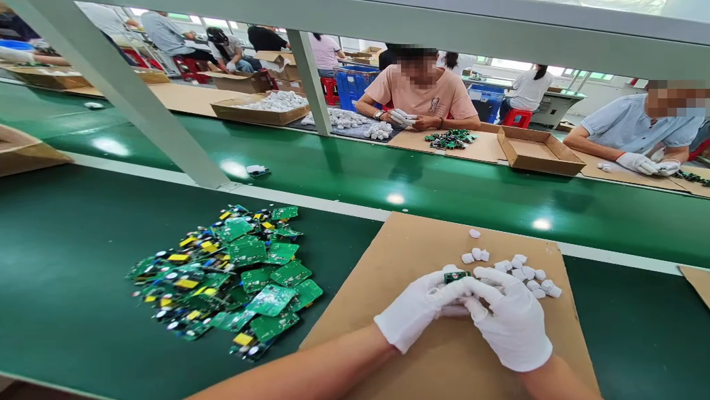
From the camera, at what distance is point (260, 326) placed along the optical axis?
1.147ft

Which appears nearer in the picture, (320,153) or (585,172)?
(585,172)

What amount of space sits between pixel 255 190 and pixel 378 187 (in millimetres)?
516

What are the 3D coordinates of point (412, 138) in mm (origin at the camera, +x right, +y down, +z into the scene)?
(222, -339, 843)

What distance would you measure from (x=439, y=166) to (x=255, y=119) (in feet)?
2.545

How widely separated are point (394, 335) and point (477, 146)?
0.841 m

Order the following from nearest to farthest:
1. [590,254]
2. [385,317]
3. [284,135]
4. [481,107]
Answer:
[385,317], [590,254], [284,135], [481,107]

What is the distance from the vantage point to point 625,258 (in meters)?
0.280

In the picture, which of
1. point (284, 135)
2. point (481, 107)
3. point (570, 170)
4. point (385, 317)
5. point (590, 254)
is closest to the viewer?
point (385, 317)

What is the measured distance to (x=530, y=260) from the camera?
0.325 m

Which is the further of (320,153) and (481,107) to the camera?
(481,107)

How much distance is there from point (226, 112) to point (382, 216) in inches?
37.08

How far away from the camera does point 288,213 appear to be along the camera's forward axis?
0.536m

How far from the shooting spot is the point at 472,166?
68.9 centimetres

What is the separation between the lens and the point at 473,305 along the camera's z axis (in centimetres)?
24.1

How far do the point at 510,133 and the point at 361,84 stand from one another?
2.702 meters

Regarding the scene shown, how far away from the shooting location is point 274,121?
99.1cm

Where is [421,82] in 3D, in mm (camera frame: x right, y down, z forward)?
(257, -657, 821)

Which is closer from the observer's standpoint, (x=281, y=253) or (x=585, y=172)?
(x=281, y=253)

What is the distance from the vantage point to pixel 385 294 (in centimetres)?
36.0

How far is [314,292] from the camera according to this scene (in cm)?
37.4

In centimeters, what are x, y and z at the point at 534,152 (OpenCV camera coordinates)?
(76.8, -28.4, 72.0)

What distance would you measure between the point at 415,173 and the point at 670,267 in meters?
0.808
